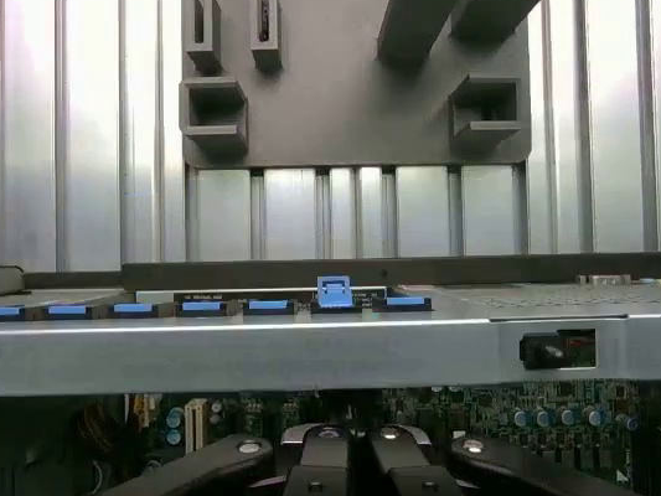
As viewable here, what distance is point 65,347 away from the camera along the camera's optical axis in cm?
12.5

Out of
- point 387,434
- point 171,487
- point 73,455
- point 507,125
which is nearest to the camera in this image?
point 171,487

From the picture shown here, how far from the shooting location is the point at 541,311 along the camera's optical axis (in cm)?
14.1

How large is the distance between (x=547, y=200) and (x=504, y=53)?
9.4 cm

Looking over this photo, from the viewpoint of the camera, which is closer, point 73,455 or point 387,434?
point 387,434

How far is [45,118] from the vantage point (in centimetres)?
29.6

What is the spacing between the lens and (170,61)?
0.300 metres

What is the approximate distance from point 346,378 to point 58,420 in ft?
0.494

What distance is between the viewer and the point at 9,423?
0.567 ft

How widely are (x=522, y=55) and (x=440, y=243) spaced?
0.417 ft

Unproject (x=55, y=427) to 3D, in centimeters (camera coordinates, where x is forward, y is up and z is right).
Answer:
(20.3, -7.6, -11.6)

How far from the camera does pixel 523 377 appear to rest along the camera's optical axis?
0.128 meters

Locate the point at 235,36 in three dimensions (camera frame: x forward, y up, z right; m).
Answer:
(0.295, 0.129, -0.058)

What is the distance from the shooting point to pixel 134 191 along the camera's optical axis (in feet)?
0.973

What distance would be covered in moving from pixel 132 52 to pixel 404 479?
0.985ft

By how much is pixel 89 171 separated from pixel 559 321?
27.5 cm

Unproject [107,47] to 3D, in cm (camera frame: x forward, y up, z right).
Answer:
(29.9, 12.5, -13.9)

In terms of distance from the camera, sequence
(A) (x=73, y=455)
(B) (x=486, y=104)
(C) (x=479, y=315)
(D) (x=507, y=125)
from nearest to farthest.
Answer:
1. (C) (x=479, y=315)
2. (A) (x=73, y=455)
3. (D) (x=507, y=125)
4. (B) (x=486, y=104)

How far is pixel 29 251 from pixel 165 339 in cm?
22.0

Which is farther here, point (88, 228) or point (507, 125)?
point (88, 228)

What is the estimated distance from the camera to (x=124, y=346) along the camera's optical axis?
4.93 inches

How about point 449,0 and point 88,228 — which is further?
point 88,228

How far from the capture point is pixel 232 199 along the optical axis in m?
0.299
